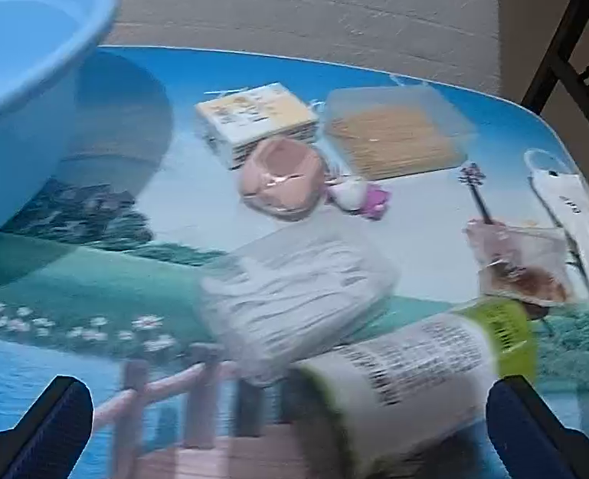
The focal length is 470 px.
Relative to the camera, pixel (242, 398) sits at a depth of 18.3 centimeters.
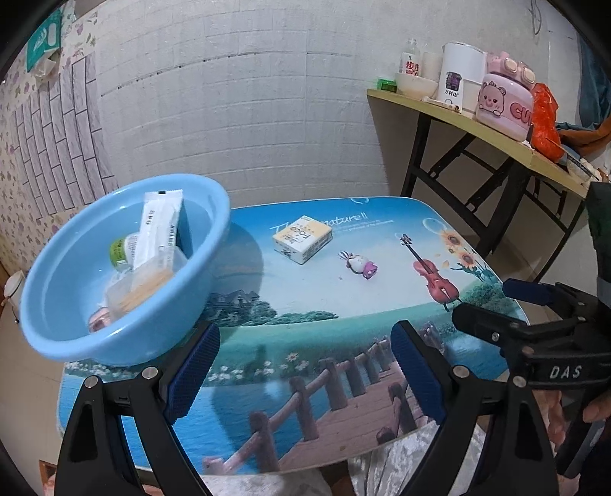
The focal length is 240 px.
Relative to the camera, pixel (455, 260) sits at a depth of 29.2 centimeters.
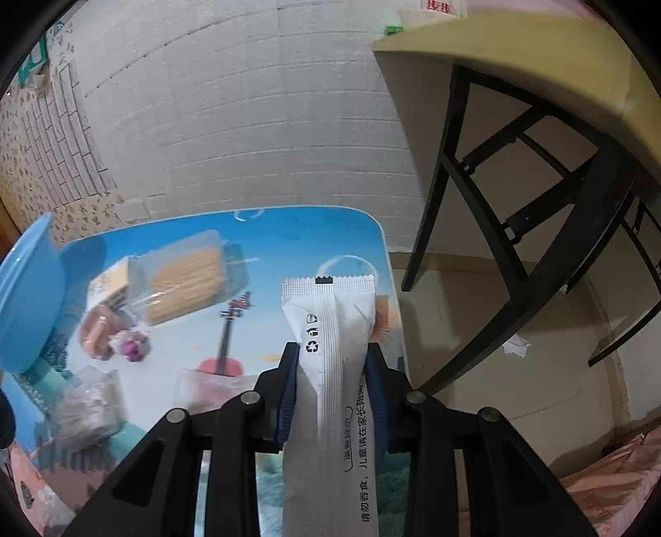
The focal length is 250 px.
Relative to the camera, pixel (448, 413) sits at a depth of 6.7 centimeters.
